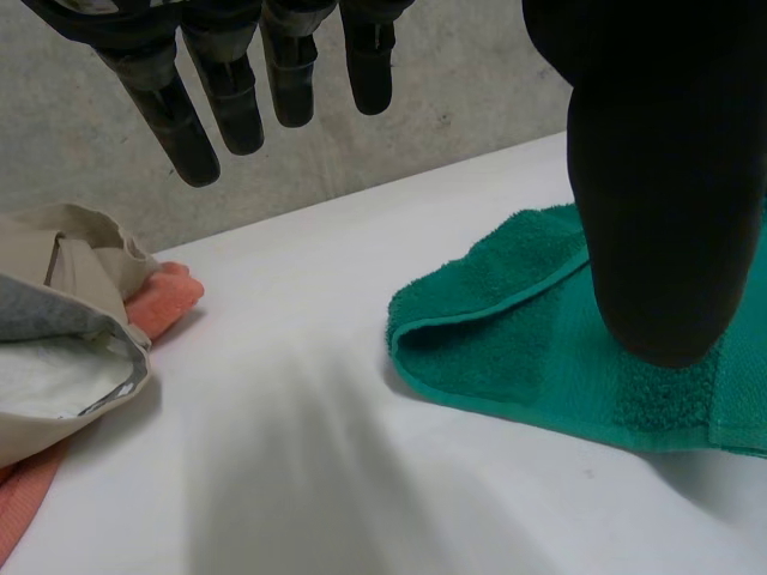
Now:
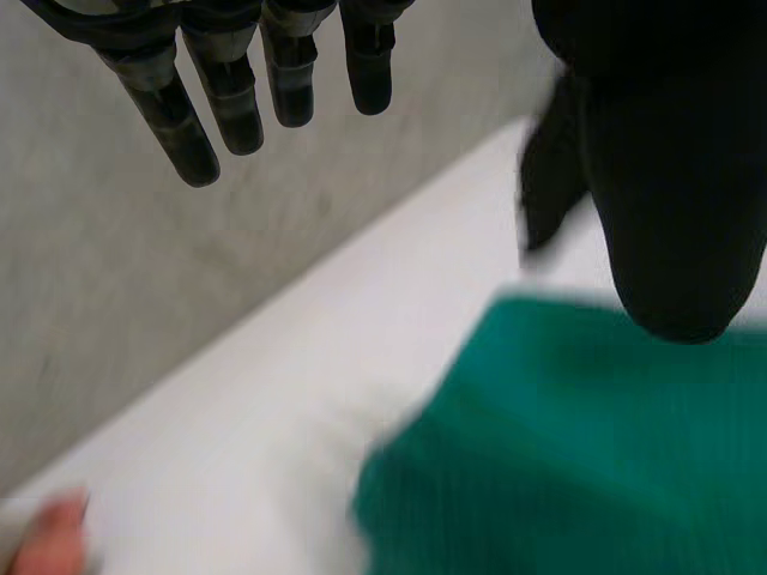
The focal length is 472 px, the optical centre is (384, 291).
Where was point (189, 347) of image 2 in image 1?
[285, 205]
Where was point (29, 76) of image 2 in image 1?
out of view
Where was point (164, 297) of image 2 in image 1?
[280, 152]
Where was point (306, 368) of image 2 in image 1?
[397, 237]
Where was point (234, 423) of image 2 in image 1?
[324, 259]
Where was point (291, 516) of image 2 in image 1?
[372, 319]
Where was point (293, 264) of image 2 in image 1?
[395, 167]
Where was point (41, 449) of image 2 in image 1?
[143, 241]
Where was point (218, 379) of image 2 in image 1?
[310, 231]
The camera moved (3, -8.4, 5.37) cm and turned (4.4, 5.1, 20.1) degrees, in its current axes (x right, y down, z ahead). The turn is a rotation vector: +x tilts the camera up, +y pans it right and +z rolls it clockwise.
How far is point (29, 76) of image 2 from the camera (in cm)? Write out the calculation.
In image 1: out of view, so can't triangulate
Estimated depth: about 52.2 cm
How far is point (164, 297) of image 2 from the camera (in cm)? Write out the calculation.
In image 1: (280, 152)
Lens distortion: small
Corrected for the turn = (280, 152) rotated by (-4.4, -5.1, -20.1) degrees = (202, 238)
Shift in y = 238 - 297 = -59 px
Pixels from centre = 238 - 291 = -53 px
Depth = (focal length * move down - pixels from centre * move ahead) / shift = (472 * (-8.4) - (-53) * 5.37) / (-59) = (-3964.8 - (-284.61)) / (-59) = -3680.19 / (-59) = 62.4 cm
